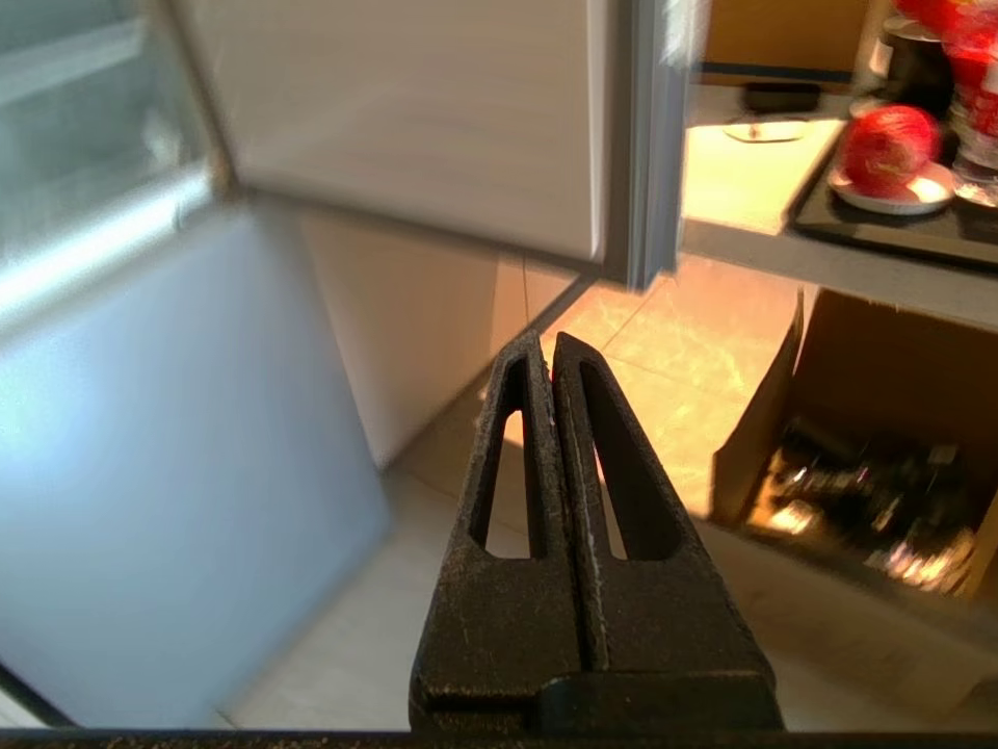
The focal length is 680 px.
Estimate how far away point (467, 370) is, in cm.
155.2
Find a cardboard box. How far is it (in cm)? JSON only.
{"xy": [893, 370], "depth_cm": 122.7}
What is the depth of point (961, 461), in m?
1.256
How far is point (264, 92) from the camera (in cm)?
72.3
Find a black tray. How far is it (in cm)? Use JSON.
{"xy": [976, 237], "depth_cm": 57.6}
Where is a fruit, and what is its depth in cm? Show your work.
Position in the image: (889, 149)
Edge pixels: (857, 118), (915, 174)
Size in the image = sqrt((915 - 857)^2 + (174 - 118)^2) = 81 px
Actual size: about 7.1 cm
Distance from the camera = focal length * actual size / size in the image = 680 * 7.1 / 81 = 59.6 cm
